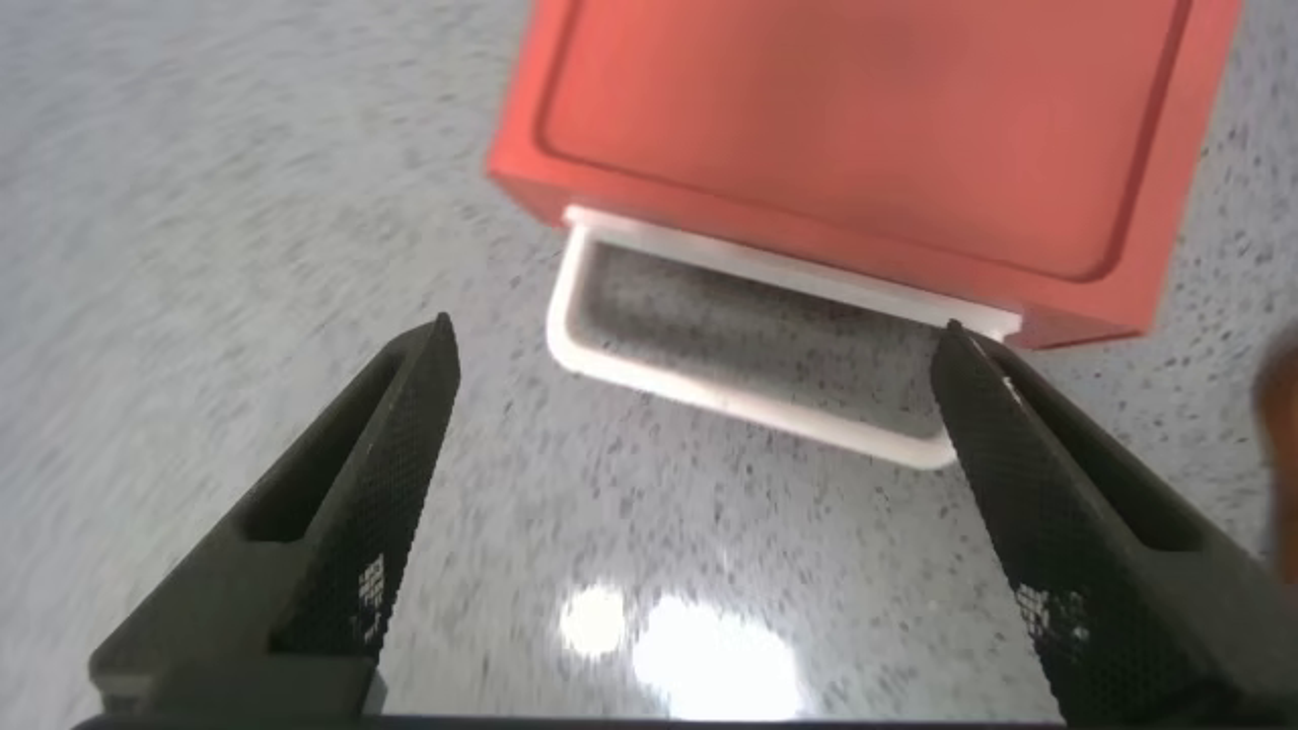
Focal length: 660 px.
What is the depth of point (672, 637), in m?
0.266
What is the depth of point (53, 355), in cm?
31.7
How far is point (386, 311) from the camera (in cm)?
29.2
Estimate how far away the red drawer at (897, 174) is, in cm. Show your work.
Real size ~ 19.9 cm
Edges: (489, 174), (1191, 174)
Size in pixels = 1191 - 489 = 702 px
Depth = focal length * real size / size in pixels = 660 * 19.9 / 702 = 18.7 cm
